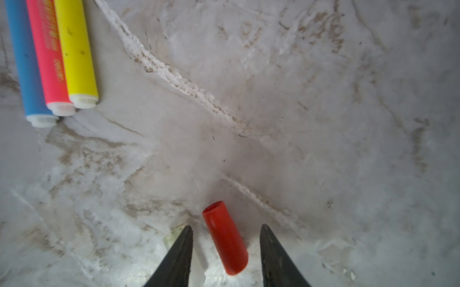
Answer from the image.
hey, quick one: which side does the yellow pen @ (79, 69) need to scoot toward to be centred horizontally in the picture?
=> Right.
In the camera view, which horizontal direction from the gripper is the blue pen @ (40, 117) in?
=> Left.
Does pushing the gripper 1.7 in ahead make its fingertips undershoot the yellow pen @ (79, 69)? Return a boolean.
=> True
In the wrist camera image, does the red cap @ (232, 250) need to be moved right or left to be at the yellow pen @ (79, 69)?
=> Left.
